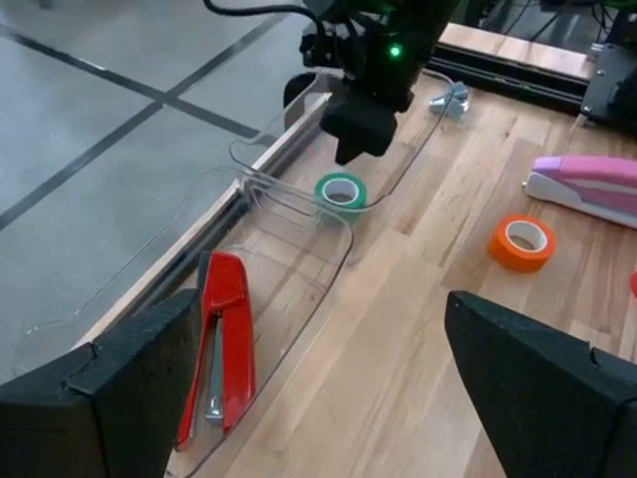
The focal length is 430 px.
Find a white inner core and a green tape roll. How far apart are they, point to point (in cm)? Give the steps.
White inner core: pixel (520, 230), depth ≈ 47.2 cm
Green tape roll: pixel (341, 190), depth ≈ 53.4 cm
Offset in the image plane ≈ 19.7 cm
Depth offset = 53.4 - 47.2 = 6.2 cm
Distance = √(offset in the image plane² + depth offset²) = √(19.7² + 6.2²) = 20.7 cm
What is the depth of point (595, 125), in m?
0.609
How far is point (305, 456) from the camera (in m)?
0.357
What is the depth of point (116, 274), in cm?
152.5
